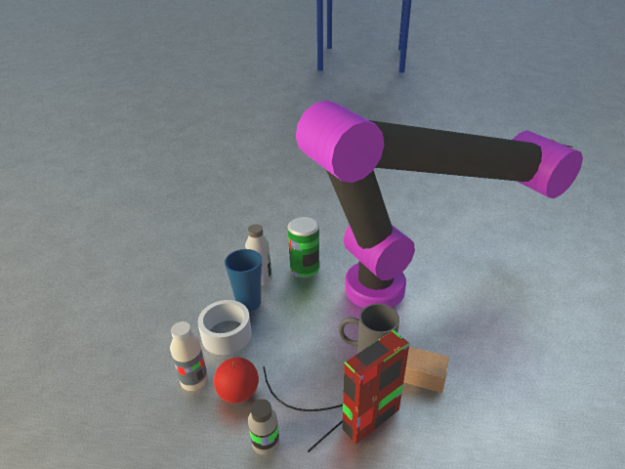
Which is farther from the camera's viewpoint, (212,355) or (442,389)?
(212,355)

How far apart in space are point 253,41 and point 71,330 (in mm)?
2171

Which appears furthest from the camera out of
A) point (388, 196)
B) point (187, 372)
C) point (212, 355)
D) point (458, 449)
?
point (388, 196)

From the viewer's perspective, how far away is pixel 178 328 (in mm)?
743

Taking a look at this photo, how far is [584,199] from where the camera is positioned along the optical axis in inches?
49.68

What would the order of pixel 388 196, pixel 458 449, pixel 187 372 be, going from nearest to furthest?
pixel 458 449
pixel 187 372
pixel 388 196

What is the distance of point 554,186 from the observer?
85.5 cm

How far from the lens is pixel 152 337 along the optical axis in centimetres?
89.8

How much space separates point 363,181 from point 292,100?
1248 mm

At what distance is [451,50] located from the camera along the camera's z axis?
2.44m

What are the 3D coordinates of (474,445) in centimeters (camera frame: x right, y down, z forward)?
(24.7, 32.1, 71.3)

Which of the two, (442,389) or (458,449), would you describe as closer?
(458,449)

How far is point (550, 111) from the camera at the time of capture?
1.75 m

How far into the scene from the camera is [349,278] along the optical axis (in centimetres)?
97.1

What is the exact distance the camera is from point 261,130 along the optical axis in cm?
166.8

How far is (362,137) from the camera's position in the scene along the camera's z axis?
2.251 ft

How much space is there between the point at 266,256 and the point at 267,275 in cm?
5.0

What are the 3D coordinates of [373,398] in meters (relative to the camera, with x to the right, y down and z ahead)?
(0.088, 0.237, 0.677)

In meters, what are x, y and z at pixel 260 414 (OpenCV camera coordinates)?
(-0.074, 0.255, 0.663)

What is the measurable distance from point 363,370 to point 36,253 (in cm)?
88.7

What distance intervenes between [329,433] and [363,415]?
3.17 inches

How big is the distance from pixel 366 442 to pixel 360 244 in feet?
1.12
